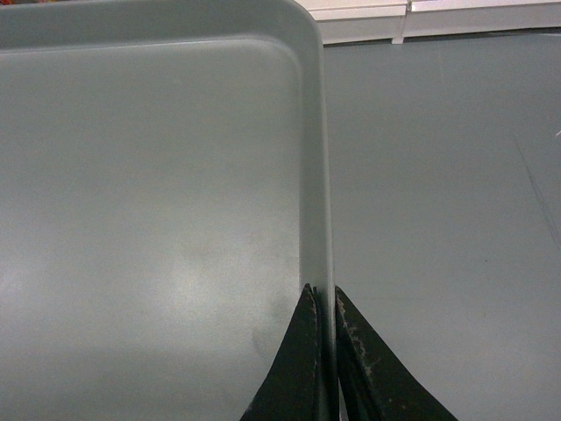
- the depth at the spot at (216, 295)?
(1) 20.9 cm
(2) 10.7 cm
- (2) 10.7 cm
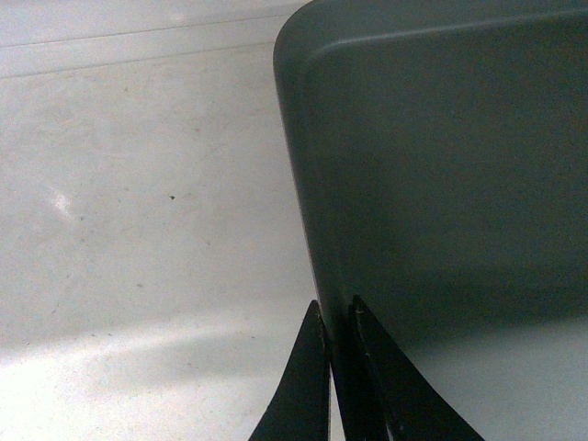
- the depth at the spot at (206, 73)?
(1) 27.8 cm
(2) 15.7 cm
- (1) 27.8 cm
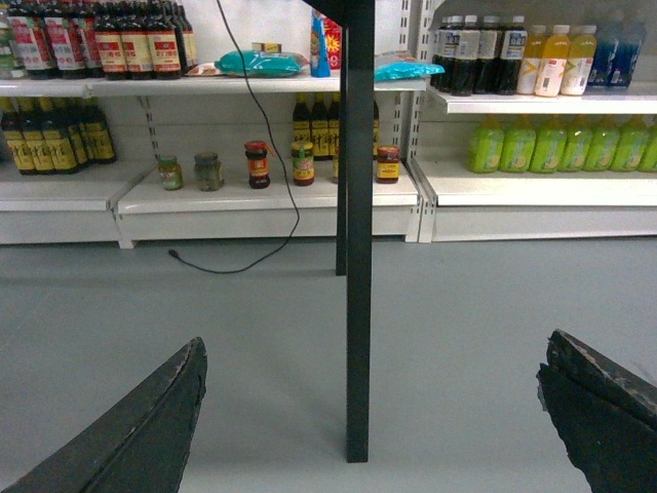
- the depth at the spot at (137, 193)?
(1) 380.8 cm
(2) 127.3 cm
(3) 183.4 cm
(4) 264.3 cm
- (2) 127.3 cm
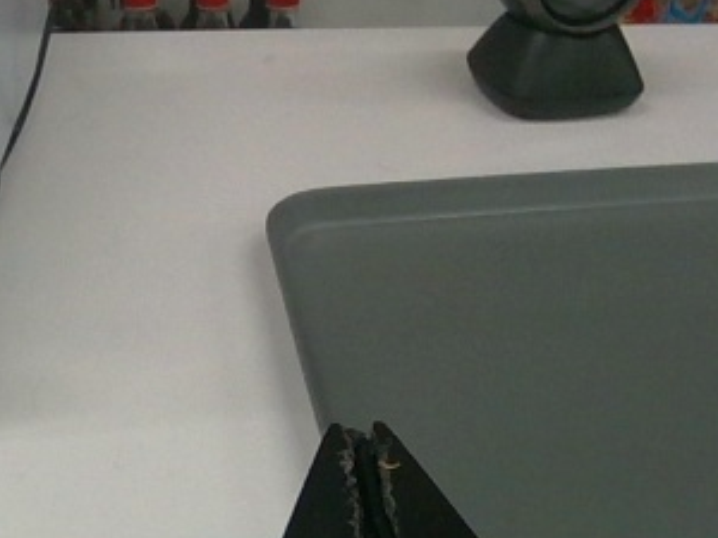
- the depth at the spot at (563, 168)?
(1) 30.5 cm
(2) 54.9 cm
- (2) 54.9 cm
